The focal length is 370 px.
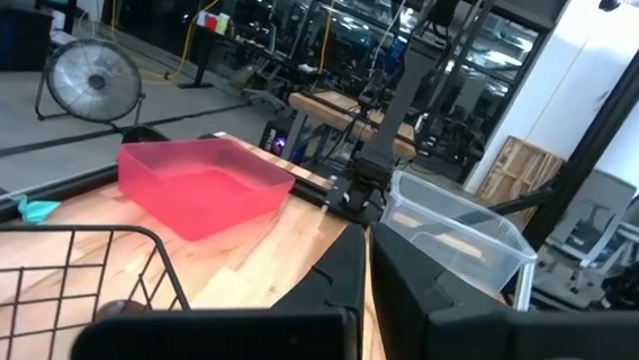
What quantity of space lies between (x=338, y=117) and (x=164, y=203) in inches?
61.73

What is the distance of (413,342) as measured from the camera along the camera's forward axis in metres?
0.066

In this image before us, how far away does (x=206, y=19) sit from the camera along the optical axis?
3.984 metres

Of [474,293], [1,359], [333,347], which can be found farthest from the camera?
[1,359]

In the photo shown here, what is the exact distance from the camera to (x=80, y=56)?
2436mm

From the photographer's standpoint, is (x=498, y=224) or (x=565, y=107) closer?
(x=498, y=224)

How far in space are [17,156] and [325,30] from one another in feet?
11.320

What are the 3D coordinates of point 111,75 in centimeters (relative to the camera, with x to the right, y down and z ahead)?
(-143.6, -72.2, 257.2)

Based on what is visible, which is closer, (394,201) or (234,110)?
(394,201)

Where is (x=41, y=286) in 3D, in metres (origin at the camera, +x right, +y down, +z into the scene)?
(-0.276, 0.106, 0.373)

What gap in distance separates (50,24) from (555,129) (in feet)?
17.532

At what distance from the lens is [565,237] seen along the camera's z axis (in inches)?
108.51

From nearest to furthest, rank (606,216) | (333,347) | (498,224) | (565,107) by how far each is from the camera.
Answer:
1. (333,347)
2. (498,224)
3. (606,216)
4. (565,107)

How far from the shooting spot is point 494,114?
474.2 centimetres

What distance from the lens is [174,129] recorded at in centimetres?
317.9

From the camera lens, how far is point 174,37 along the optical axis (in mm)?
4909

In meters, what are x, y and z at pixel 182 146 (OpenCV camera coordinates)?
(-0.250, -0.061, 0.679)

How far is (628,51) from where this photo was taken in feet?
12.697

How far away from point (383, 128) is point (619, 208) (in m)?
2.743

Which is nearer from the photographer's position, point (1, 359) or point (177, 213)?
point (1, 359)

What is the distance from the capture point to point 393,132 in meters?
0.739

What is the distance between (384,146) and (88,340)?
72.9 centimetres

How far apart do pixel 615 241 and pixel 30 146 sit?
4039 mm
